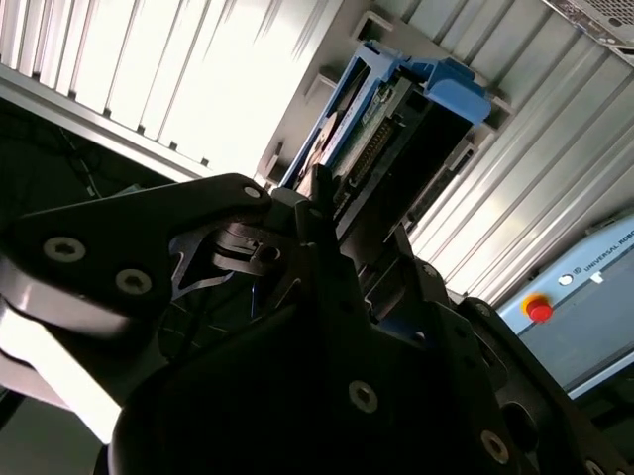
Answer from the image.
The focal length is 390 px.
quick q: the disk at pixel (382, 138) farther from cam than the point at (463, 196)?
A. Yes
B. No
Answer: B
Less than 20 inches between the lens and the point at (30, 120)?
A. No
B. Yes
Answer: A
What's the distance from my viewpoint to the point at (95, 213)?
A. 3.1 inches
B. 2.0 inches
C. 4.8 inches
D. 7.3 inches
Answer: A
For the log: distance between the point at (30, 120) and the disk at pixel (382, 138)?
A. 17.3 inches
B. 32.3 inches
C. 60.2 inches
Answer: C
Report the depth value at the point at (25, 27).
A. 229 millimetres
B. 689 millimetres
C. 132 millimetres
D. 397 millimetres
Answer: D
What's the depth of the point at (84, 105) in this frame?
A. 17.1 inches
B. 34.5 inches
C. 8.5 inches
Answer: A
